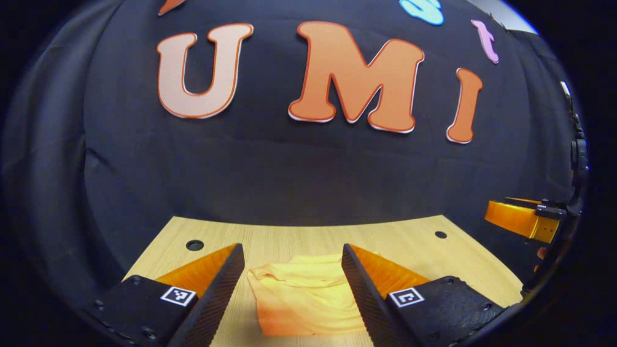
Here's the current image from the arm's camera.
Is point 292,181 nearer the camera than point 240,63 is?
No
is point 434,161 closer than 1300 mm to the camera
Yes
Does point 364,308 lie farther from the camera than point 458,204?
No
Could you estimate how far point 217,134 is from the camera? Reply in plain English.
Depth: 426 mm.
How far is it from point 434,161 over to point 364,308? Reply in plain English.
~595 mm
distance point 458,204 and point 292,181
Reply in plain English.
Somewhere around 704 mm.
